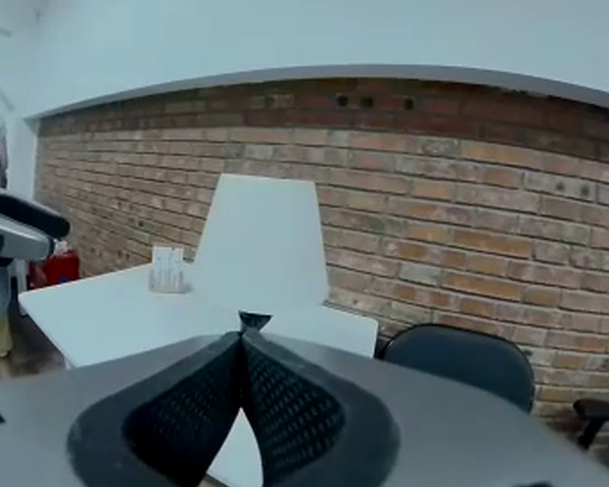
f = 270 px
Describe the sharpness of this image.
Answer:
The image is somewhat soft and low in detail.
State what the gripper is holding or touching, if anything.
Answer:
Possibly a lamp's dark stem
Could you estimate how far pixel (425, 76) is from the camera?
Answer:
About 598 mm.
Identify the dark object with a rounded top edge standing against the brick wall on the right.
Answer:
It looks like the backrest of a chair.
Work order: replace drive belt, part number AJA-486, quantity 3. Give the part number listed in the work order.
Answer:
The part number is AJA-486.
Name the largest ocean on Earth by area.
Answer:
The Pacific Ocean
